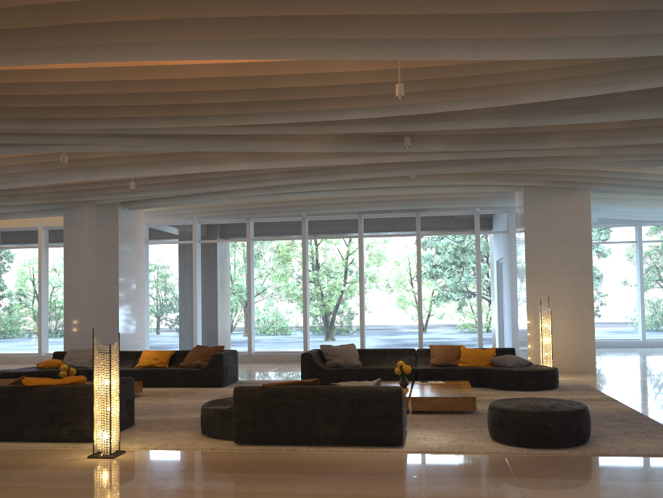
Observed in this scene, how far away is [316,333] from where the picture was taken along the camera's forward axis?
51.1ft

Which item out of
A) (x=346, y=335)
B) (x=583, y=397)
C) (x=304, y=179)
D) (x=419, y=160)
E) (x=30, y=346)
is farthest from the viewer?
(x=30, y=346)

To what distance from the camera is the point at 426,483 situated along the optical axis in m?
4.85

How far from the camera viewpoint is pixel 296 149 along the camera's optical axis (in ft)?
29.5

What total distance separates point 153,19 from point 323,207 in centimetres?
974

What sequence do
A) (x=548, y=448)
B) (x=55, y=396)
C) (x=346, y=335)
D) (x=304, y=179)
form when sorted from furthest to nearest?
(x=346, y=335) → (x=304, y=179) → (x=55, y=396) → (x=548, y=448)

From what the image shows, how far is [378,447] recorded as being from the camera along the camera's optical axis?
19.8 ft

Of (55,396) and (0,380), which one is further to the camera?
(0,380)

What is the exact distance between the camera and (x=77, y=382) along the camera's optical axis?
6748 mm

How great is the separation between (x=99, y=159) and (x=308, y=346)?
7.08 meters

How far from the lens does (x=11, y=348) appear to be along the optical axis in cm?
1680

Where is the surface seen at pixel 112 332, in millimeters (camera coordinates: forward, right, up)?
(13574, -4619, -1752)

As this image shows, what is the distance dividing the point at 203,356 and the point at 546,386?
5.77m

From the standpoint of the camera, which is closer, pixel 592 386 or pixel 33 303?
pixel 592 386

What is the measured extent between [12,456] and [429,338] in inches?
415

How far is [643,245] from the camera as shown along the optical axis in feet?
59.8

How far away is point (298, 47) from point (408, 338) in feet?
34.6

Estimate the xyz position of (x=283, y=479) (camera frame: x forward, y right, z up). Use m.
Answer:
(5.05, -0.38, -1.83)

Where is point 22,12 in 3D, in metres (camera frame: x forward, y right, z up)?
(5.36, -2.50, 1.91)

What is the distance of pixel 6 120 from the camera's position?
25.2 feet

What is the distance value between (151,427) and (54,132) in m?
3.71

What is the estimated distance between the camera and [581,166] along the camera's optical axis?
1032cm

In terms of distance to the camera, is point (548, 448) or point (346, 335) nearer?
point (548, 448)
